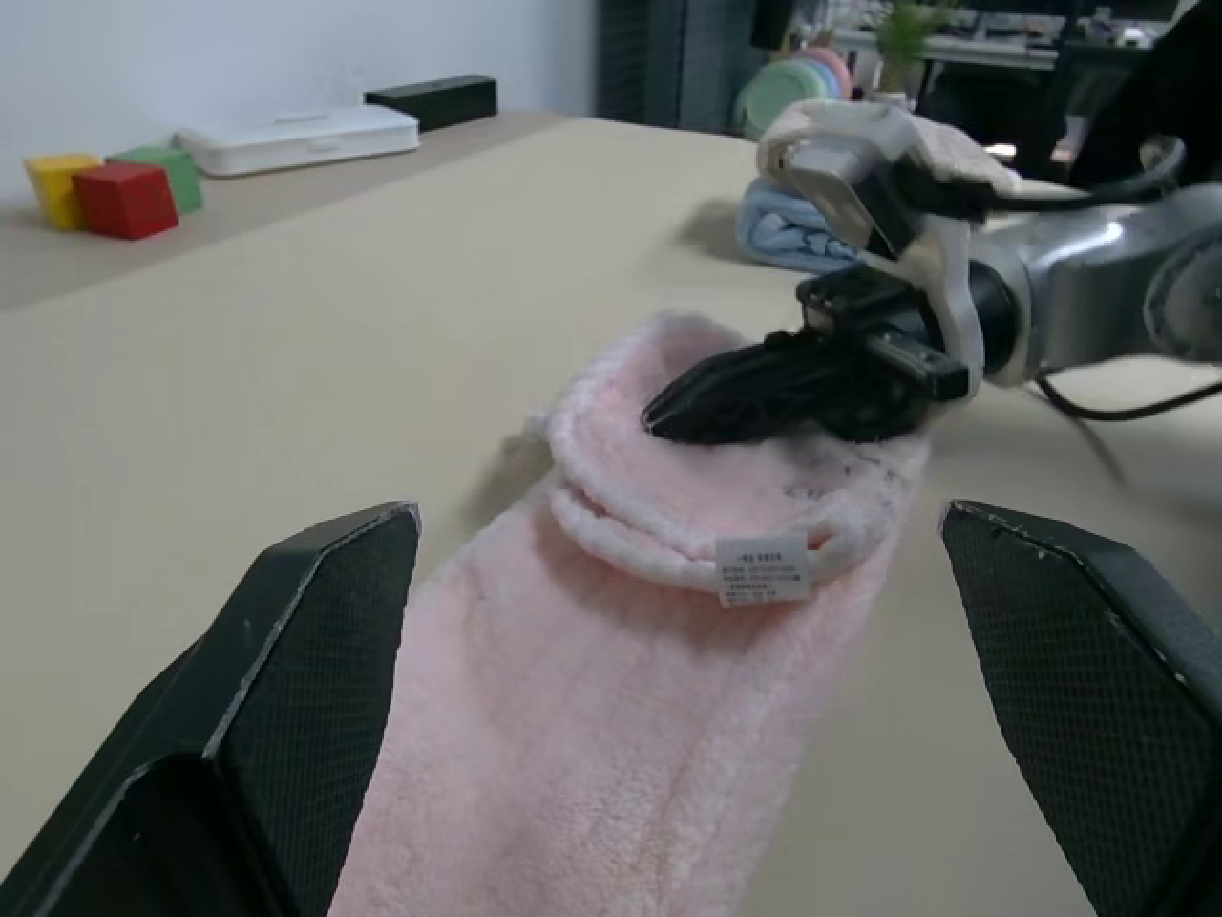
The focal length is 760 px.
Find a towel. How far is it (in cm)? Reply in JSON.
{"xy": [596, 726], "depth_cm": 19.1}
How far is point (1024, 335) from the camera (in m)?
0.294
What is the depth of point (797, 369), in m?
0.287
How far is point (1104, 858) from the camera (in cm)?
6.9
